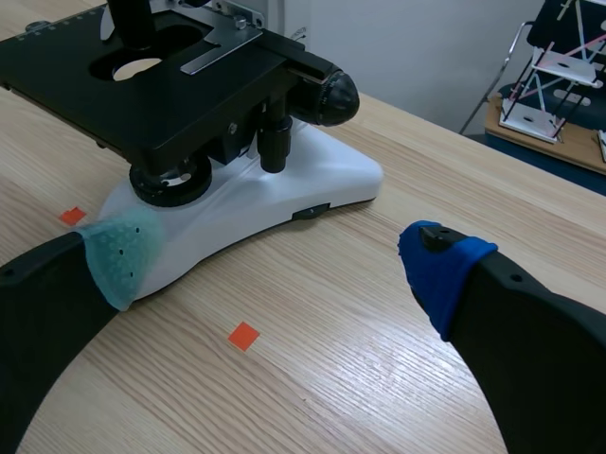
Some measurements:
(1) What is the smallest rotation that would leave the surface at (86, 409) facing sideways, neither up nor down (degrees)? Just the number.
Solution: 90
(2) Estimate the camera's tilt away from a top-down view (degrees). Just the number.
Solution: 38
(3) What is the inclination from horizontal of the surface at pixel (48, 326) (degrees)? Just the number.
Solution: 79
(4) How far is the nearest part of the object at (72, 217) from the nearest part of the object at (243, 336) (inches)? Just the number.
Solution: 8
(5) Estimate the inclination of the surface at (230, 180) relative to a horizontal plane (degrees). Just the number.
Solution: 26
